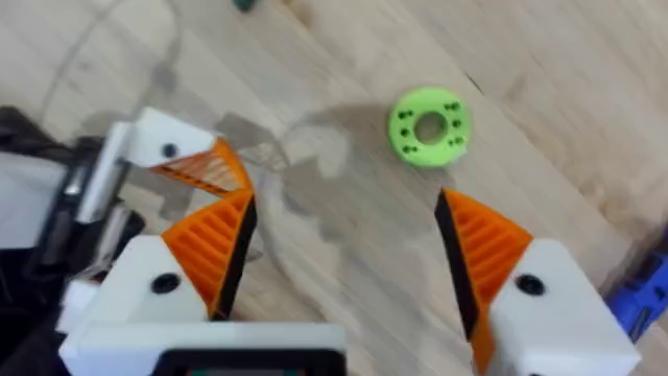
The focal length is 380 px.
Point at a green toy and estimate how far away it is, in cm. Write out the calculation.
Location: (432, 102)
Opposite edges: (388, 127), (471, 127)
Size in the image = 471 - 388 = 83 px
Actual size ≈ 9.0 cm
Depth = focal length * actual size / size in the image = 380 * 9.0 / 83 = 41.2 cm
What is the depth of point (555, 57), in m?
0.426
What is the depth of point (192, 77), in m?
0.426
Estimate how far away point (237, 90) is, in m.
0.429
